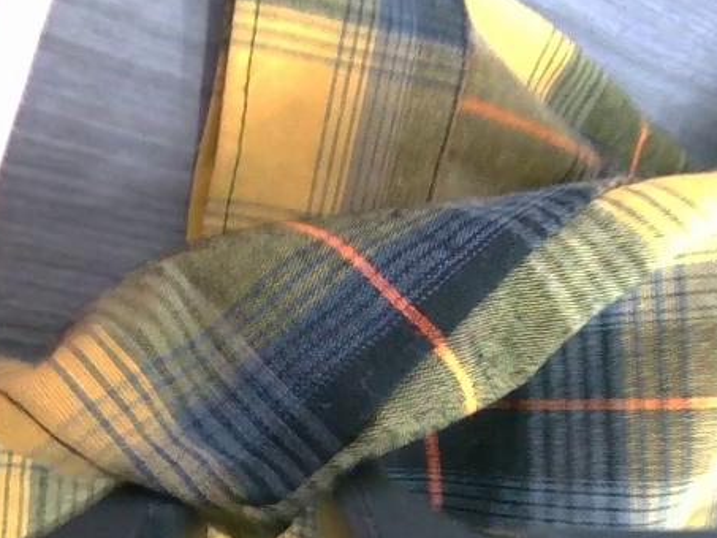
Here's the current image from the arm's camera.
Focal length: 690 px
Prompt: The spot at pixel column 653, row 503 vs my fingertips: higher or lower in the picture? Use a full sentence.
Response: The spot at pixel column 653, row 503 is lower in the picture.

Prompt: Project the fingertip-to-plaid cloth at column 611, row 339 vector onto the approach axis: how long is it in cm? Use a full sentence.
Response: The axial distance from the jaws to the plaid cloth at column 611, row 339 is 1.3 cm.

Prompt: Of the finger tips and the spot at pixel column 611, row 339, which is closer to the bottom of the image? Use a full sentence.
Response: The finger tips are nearer the bottom of the image than the spot at pixel column 611, row 339.

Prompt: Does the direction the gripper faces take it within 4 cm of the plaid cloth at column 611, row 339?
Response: No.

